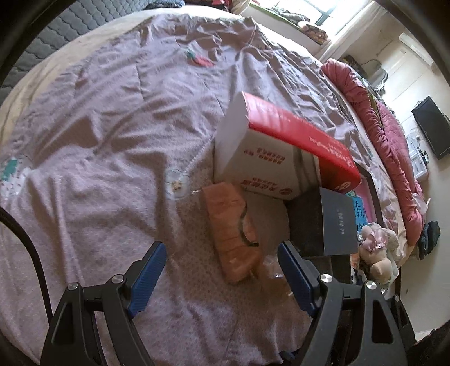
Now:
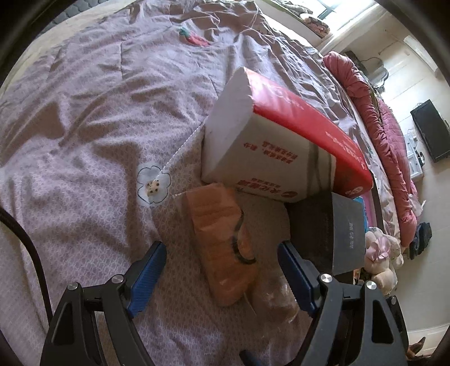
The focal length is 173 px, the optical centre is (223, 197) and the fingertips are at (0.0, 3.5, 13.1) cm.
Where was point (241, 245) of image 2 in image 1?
[246, 230]
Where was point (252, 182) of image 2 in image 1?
[253, 181]
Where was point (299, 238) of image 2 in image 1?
[296, 228]
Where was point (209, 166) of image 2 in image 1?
[219, 169]
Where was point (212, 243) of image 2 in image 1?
[223, 228]
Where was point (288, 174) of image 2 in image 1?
[281, 173]
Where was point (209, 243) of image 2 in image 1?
[220, 228]
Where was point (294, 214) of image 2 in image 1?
[291, 209]
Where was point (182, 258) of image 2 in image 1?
[199, 242]
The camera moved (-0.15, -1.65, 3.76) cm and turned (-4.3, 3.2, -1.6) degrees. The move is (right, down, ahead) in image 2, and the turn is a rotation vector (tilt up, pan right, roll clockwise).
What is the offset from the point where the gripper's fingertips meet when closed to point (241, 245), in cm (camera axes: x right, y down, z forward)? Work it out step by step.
In image 1: (246, 230)
Lens distortion: small
Without the rotation = (246, 230) rotated by (4.3, -3.2, 1.6) degrees = (235, 217)
Shift in y = 217 - 245 = -28 px
Pixels from centre = 217 - 197 = 20 px
Depth = (focal length · move down - pixels from centre · move ahead) / shift = (173 · (-1.65) - 20 · 3.76) / (-28) = (-285.45 - 75.2) / (-28) = -360.65 / (-28) = 12.9 cm
Right of the camera ≈ 1.4 cm
Down from the camera ≈ 3.8 cm
From the fingertips = (right, down, depth) - fingertips = (1.4, 3.8, 12.9) - (0.0, 3.5, 13.1) = (1.4, 0.3, -0.2) cm
If I closed now, would that point be between the fingertips? yes
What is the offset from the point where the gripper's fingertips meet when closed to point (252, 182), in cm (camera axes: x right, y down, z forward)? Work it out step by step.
In image 1: (253, 181)
Lens distortion: small
Without the rotation = (253, 181) rotated by (4.3, -3.2, 1.6) degrees = (244, 169)
Shift in y = 169 - 182 = -13 px
Pixels from centre = 169 - 197 = -28 px
Depth = (focal length · move down - pixels from centre · move ahead) / shift = (173 · (-1.65) - (-28) · 3.76) / (-13) = (-285.45 - (-105.28)) / (-13) = -180.17 / (-13) = 13.9 cm
Right of the camera = (x - centre x) · depth / focal length = (252 - 223) · 13.9 / 173 = 2.3 cm
Down from the camera = (y - centre y) · depth / focal length = (182 - 197) · 13.9 / 173 = -1.2 cm
From the fingertips = (right, down, depth) - fingertips = (2.3, -1.2, 13.9) - (0.0, 3.5, 13.1) = (2.3, -4.7, 0.8) cm
If I closed now, would that point be between the fingertips? no
